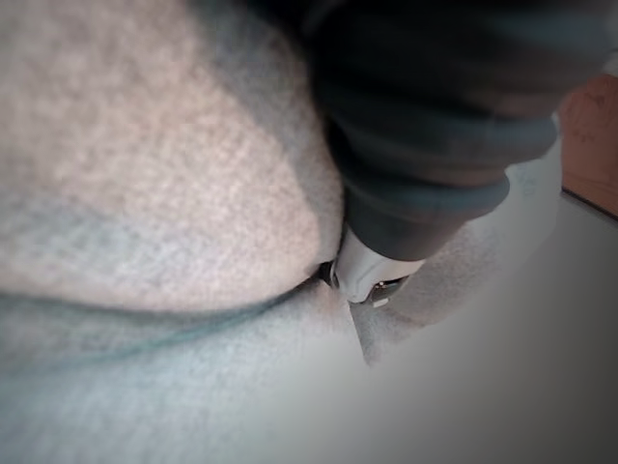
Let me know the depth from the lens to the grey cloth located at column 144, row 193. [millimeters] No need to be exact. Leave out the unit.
55
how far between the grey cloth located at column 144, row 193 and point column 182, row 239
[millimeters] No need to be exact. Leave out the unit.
12
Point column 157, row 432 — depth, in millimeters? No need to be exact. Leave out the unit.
62
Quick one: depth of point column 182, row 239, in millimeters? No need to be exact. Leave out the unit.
62
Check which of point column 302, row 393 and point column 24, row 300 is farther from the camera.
point column 302, row 393
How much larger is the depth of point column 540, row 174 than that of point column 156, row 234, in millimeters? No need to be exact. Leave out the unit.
35
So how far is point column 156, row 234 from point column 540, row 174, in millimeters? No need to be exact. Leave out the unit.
111
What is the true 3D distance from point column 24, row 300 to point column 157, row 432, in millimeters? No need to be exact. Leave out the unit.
37
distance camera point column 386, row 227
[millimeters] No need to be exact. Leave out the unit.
75
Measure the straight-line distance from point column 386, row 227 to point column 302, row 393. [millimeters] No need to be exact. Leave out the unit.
64
